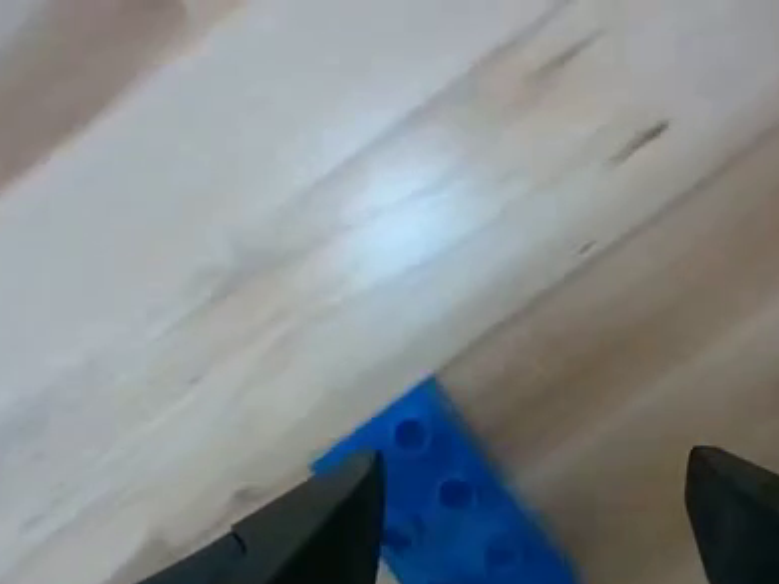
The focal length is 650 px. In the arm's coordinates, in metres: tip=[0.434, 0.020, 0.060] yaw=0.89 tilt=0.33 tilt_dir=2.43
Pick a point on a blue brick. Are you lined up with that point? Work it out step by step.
Blue brick: pixel (458, 530)
Where the gripper would land: (513, 442)
Error right in the image ≈ -0.013 m
Error up in the image ≈ -0.019 m
Image right, in the arm's axes = (cos(yaw), sin(yaw)) = (cos(0.89), sin(0.89)) = (0.629, 0.777)
Image up, in the arm's axes = (-sin(yaw), cos(yaw)) = (-0.777, 0.629)
Move = error right × image right + error up × image up = -0.013 × (0.629, 0.777) + (-0.019) × (-0.777, 0.629) = (0.007, -0.022) m
New position = tip + move = (0.434, 0.020) + (0.007, -0.022) = (0.441, -0.002) m
Distance to move = √(0.007² + (-0.022)²) = 0.023 m
Lined up (within 0.02 m)? 0.023 ≥ 0.02, so no
